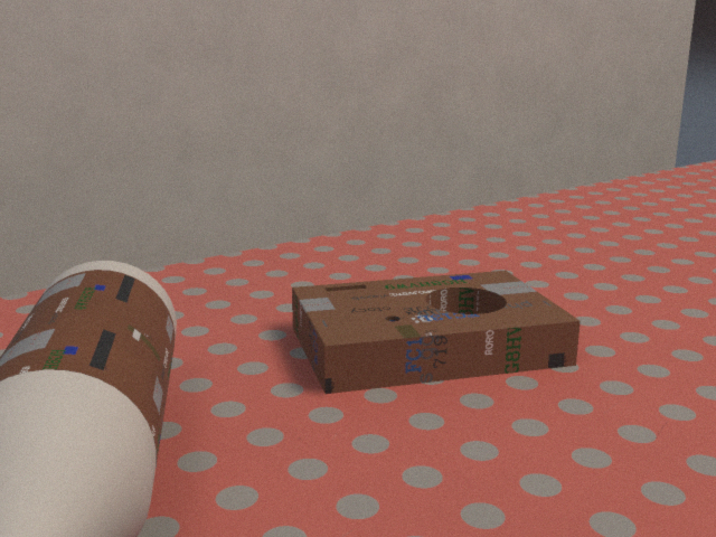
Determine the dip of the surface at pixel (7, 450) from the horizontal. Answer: 26 degrees
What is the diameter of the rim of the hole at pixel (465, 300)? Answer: 4.4 cm
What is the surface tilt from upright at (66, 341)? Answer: 85 degrees
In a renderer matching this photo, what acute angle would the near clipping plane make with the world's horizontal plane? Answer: 73 degrees
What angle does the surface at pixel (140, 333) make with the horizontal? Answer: 47 degrees
